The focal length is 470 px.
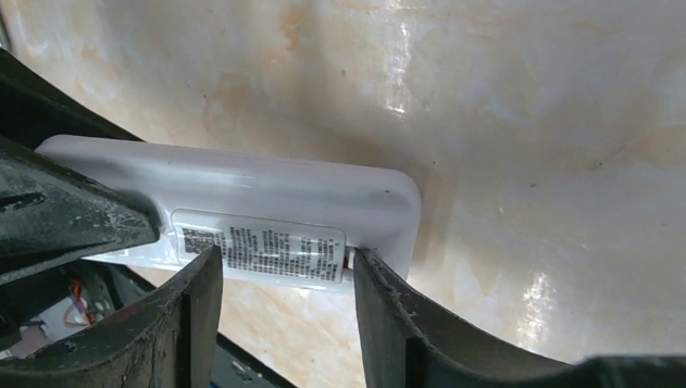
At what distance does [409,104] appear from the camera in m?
0.142

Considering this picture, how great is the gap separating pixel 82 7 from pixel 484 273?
8.99 inches

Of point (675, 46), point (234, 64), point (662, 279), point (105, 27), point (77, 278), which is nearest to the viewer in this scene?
point (675, 46)

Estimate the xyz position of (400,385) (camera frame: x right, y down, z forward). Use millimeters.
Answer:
(10, 35, 86)

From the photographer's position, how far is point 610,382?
0.120ft

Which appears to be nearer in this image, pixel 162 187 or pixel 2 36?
pixel 162 187

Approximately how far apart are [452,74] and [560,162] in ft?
0.117

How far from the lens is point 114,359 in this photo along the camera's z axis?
0.063 meters

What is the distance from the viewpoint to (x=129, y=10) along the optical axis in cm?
20.4

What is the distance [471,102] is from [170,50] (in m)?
0.136

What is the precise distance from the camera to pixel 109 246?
5.83 inches

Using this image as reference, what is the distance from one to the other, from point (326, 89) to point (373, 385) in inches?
3.67

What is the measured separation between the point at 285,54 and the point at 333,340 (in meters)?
0.137

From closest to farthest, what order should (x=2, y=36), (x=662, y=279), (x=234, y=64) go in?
(x=662, y=279), (x=234, y=64), (x=2, y=36)

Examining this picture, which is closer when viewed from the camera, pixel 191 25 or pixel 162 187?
pixel 162 187

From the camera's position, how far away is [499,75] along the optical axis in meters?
0.122

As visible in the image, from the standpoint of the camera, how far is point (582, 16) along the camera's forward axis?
10.6 centimetres

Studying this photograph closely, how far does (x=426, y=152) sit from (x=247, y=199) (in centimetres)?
5.7

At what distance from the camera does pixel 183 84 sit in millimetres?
206

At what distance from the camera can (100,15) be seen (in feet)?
0.725

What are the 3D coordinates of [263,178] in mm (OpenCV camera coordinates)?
(-24, -5, 142)

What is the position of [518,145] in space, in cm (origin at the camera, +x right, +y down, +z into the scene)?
(4.6, -1.3, 12.8)

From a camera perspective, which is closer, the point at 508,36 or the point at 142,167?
the point at 508,36
